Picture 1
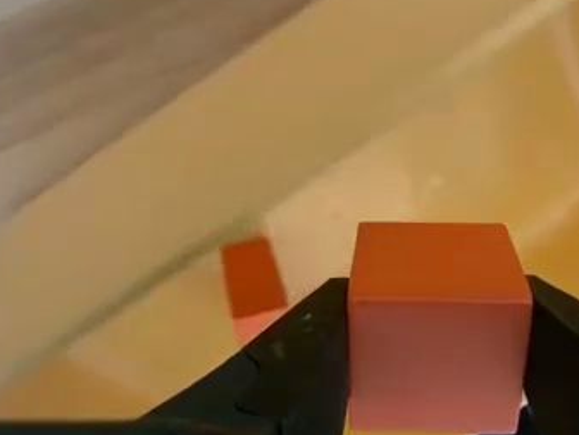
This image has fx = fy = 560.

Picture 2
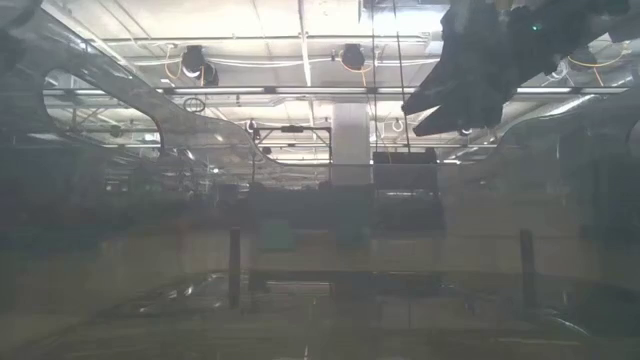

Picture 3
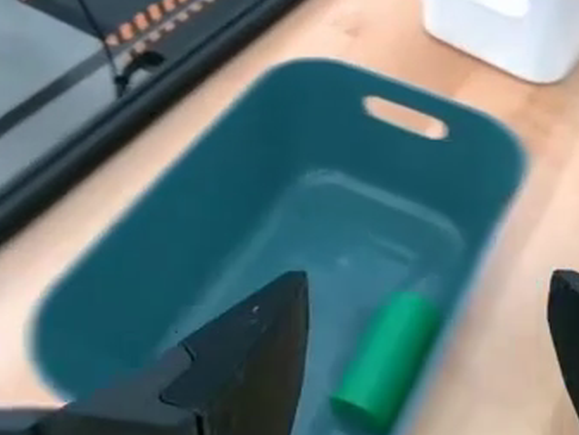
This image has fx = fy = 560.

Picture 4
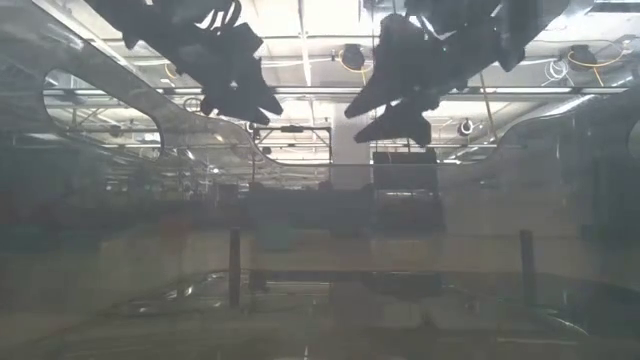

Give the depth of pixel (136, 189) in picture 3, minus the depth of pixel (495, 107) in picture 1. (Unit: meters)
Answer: 0.19 m.
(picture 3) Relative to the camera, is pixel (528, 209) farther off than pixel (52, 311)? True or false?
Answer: True.
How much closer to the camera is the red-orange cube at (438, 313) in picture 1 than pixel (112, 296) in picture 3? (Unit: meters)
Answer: 0.16 m.
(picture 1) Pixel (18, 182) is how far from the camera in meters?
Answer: 0.15 m.
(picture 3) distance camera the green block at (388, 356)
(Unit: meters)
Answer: 0.25 m.
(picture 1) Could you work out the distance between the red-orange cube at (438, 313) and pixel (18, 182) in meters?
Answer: 0.11 m.
